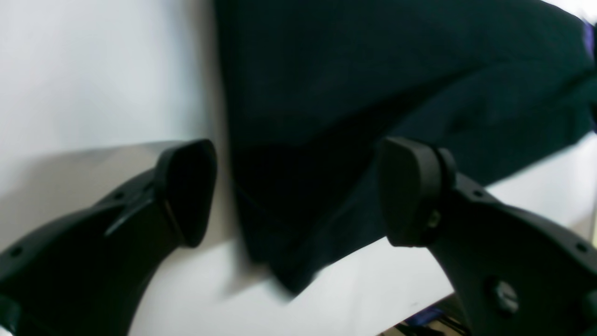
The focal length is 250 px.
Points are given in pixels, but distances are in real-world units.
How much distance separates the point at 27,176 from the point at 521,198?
0.360m

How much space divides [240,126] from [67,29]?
7.0cm

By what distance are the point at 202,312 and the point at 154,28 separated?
12.8 cm

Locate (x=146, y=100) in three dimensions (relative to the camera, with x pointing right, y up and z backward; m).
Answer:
(-0.064, 0.029, -0.103)

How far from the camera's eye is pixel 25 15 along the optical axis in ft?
0.283

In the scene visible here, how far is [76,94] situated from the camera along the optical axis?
0.094m

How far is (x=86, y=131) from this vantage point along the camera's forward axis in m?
0.096

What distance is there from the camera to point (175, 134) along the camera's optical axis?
109 millimetres

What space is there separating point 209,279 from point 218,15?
12.1cm

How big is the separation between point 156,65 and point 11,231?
82 millimetres

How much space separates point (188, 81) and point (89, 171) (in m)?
0.052

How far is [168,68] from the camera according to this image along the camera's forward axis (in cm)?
10.5

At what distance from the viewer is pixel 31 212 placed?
9.3 centimetres

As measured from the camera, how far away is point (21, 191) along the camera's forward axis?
0.298 ft

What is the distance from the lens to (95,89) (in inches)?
3.77

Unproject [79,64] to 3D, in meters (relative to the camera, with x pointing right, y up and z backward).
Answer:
(-0.084, 0.040, -0.093)

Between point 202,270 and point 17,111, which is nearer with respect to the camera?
point 17,111

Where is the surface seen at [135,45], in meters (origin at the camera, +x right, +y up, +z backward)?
(-0.066, 0.050, -0.099)

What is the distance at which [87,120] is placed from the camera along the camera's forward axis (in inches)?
3.77
